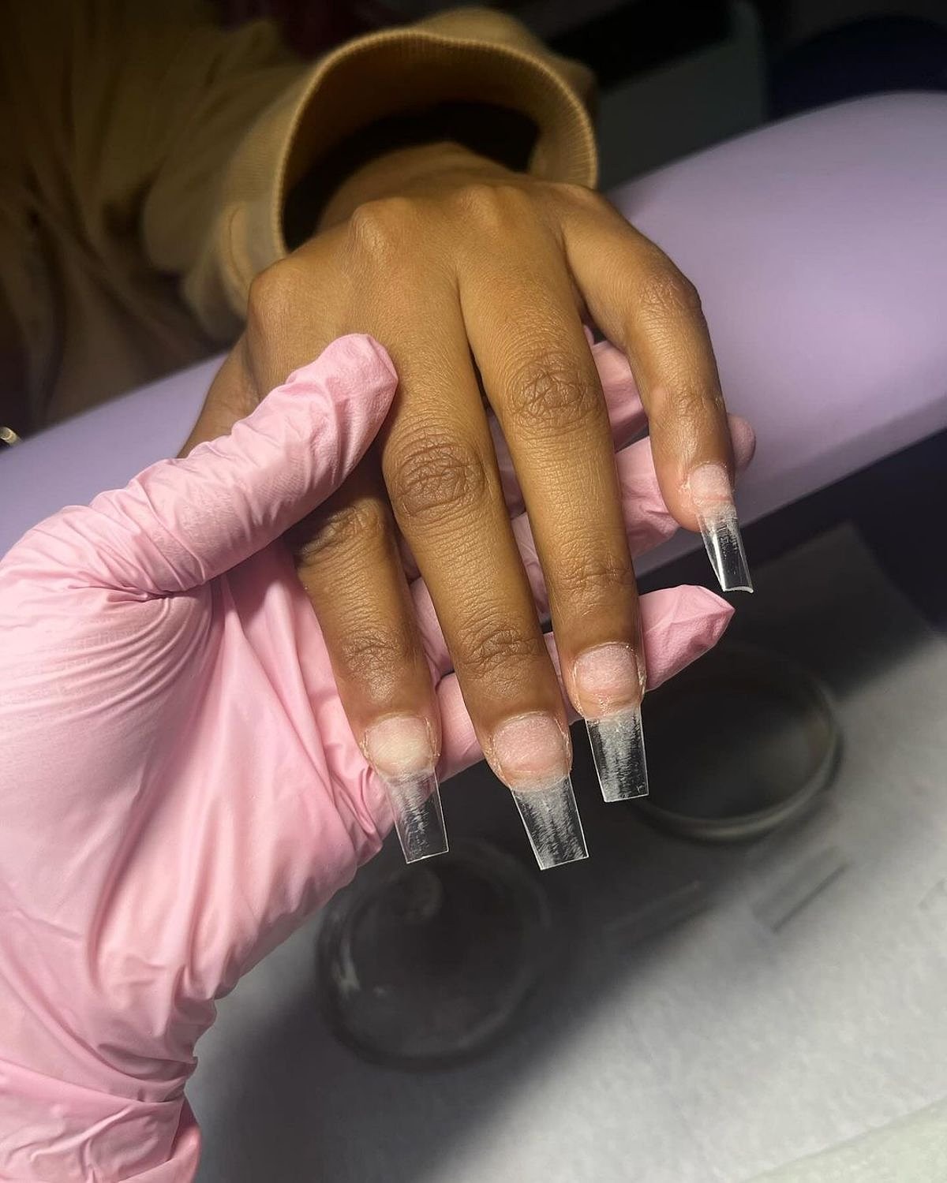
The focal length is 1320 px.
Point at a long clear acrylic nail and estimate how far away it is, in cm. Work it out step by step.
Pixel: (613, 716)
Edge pixels: (603, 645), (625, 800)
Size in the image = sqrt((625 - 603)^2 + (800 - 645)^2) = 157 px
True size ≈ 2.8 cm
Depth = focal length * true size / size in the image = 1320 * 2.8 / 157 = 23.5 cm
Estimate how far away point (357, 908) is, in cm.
31.4
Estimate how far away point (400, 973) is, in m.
0.30
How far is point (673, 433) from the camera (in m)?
0.24
